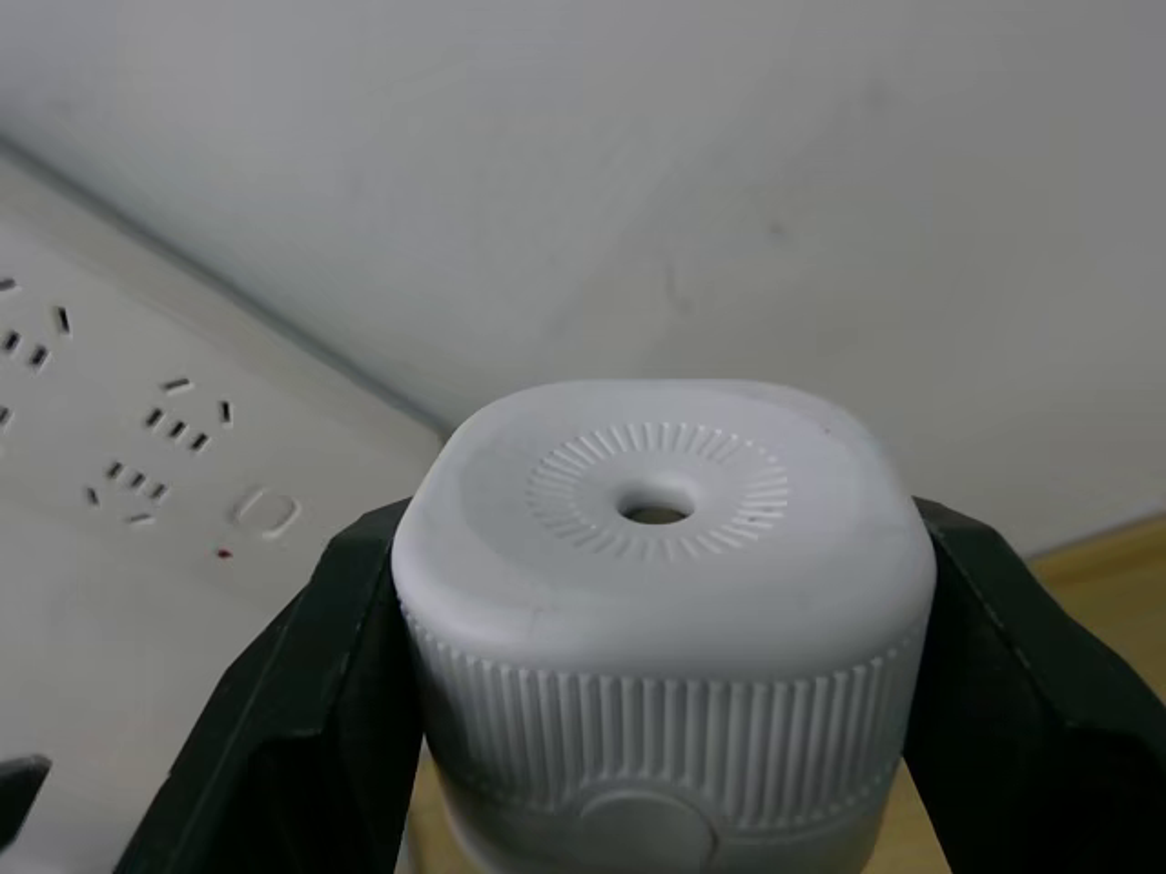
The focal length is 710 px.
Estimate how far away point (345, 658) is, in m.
0.061
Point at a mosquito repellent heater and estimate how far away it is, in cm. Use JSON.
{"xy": [665, 583], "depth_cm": 6.4}
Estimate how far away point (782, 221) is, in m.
0.184
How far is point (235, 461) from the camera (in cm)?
19.8
